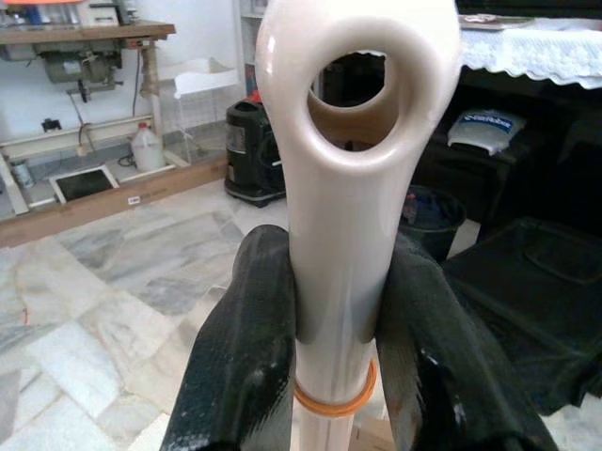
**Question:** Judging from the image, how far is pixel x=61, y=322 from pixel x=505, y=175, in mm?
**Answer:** Approximately 1292 mm.

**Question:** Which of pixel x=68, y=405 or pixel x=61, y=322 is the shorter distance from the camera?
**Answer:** That's pixel x=68, y=405.

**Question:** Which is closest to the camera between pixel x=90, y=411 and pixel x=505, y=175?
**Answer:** Pixel x=90, y=411 is closer to the camera.

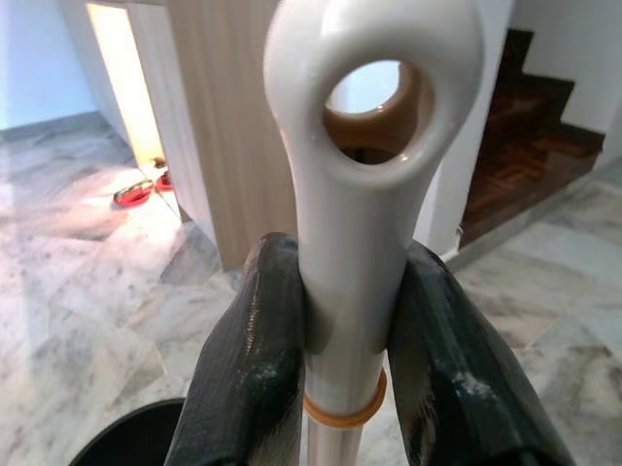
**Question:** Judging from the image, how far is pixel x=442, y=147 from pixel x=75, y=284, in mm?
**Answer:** Approximately 1381 mm.

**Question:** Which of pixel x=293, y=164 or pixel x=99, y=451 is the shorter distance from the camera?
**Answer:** That's pixel x=293, y=164.

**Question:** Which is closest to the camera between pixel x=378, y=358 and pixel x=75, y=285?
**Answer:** Pixel x=378, y=358 is closer to the camera.

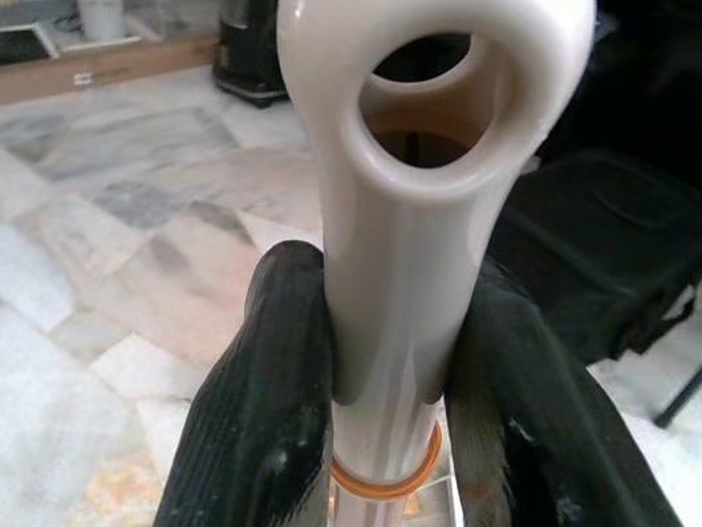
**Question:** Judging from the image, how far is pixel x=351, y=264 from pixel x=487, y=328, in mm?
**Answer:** Approximately 22 mm.

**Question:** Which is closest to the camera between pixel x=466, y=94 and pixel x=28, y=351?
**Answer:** Pixel x=466, y=94 is closer to the camera.

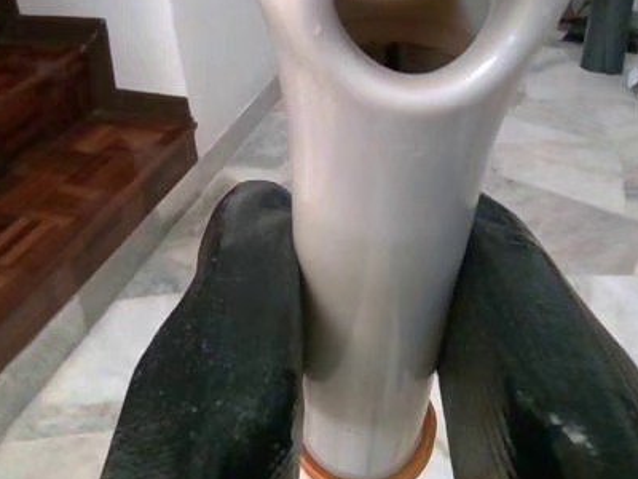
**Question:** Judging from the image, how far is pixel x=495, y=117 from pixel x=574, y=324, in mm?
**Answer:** Approximately 23 mm.

